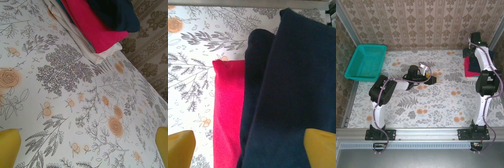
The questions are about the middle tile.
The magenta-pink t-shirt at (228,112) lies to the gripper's left.
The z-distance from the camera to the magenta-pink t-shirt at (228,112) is 16 cm.
